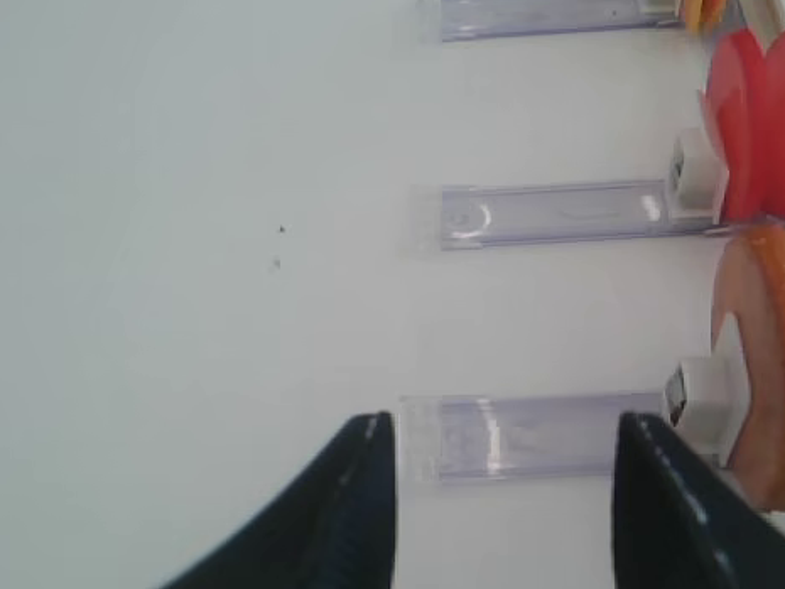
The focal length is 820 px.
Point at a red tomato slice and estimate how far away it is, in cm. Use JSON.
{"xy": [738, 71], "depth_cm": 33.7}
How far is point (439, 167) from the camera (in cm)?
42.0
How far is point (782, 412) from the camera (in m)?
0.247
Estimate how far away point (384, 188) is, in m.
0.413
